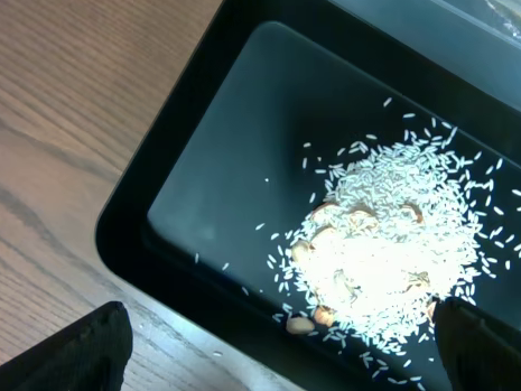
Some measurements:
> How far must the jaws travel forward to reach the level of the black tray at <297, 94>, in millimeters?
163 mm
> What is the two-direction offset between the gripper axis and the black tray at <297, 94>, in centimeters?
right by 1.2 cm and up by 2.5 cm
